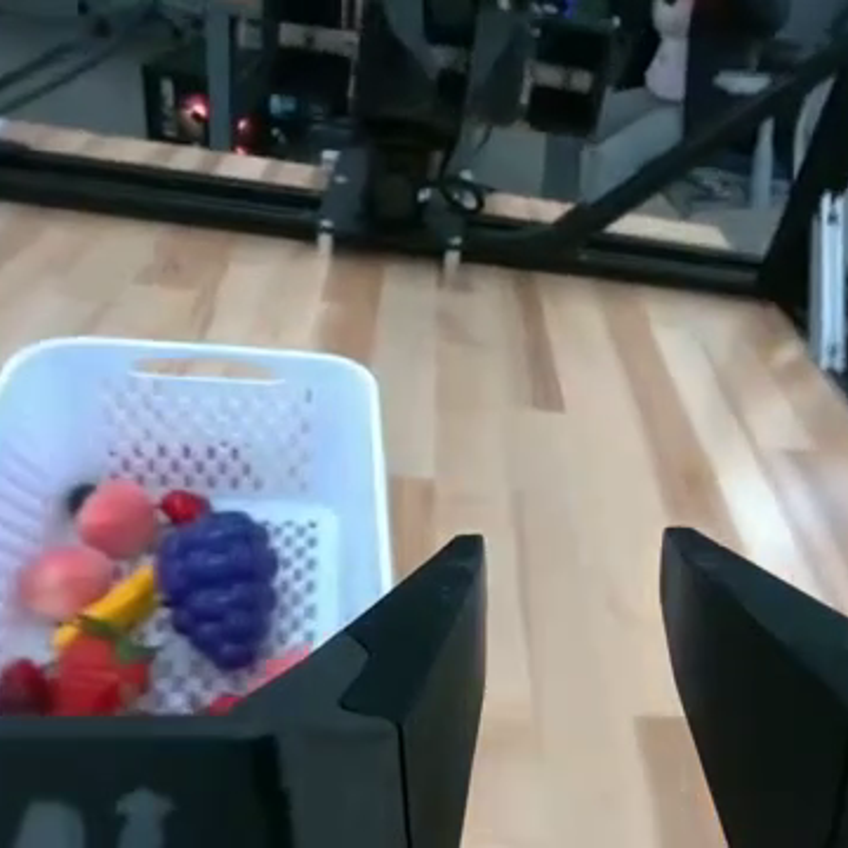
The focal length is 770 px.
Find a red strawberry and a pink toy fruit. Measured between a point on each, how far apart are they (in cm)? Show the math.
Red strawberry: at (24, 691), depth ≈ 27.5 cm
Pink toy fruit: at (64, 580), depth ≈ 30.9 cm
Difference in the image plane ≈ 3.4 cm
Depth difference = 30.9 - 27.5 = 3.4 cm
Distance = sqrt(difference in the image plane^2 + depth difference^2) = sqrt(3.4^2 + 3.4^2) = 4.8 cm
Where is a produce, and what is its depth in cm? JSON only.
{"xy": [123, 608], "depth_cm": 30.4}
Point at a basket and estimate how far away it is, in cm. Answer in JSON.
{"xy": [97, 411], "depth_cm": 36.4}
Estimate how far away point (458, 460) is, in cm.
47.7
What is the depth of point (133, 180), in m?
0.695
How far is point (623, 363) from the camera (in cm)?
62.0
